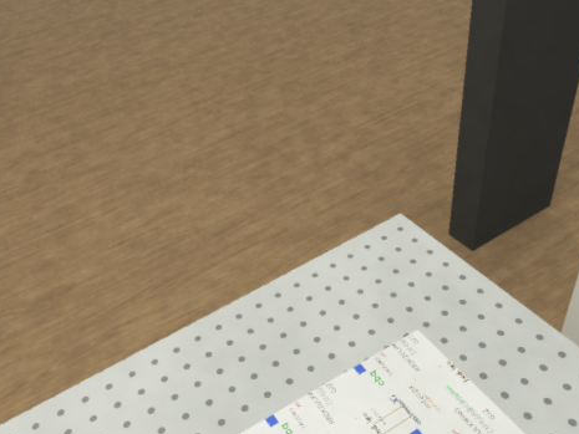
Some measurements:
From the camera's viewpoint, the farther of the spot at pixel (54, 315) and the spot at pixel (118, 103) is the spot at pixel (118, 103).
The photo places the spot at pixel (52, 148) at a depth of 7.7 feet.
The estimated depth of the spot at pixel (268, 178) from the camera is 6.8 feet.
